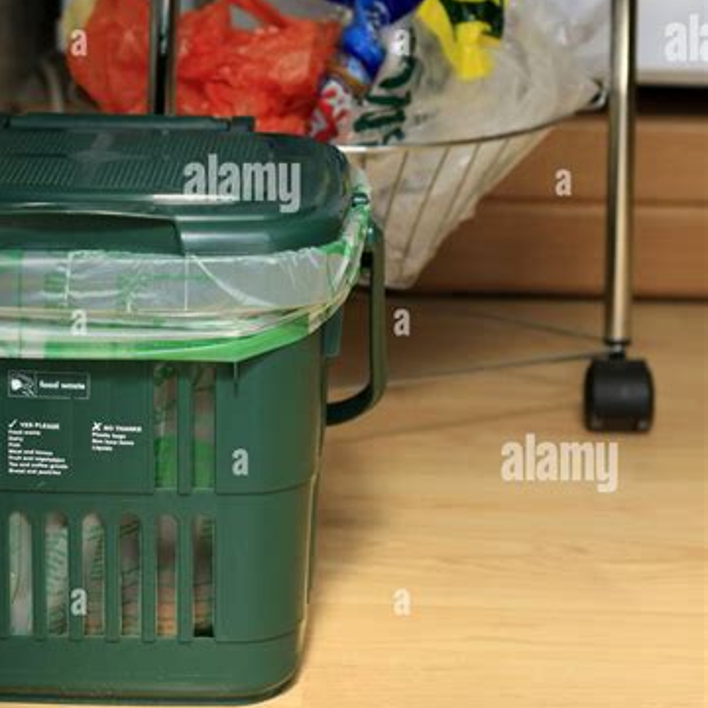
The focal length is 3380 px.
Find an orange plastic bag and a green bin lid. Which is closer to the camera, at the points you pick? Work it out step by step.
Orange plastic bag: pixel (205, 52), depth ≈ 181.5 cm
Green bin lid: pixel (93, 189), depth ≈ 145.5 cm
Comparison: 145.5 < 181.5
Closer to the camera: green bin lid
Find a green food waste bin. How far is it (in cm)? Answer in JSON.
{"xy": [91, 398], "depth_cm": 146.5}
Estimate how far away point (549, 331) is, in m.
1.992
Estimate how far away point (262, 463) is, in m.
1.474
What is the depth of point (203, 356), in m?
1.450
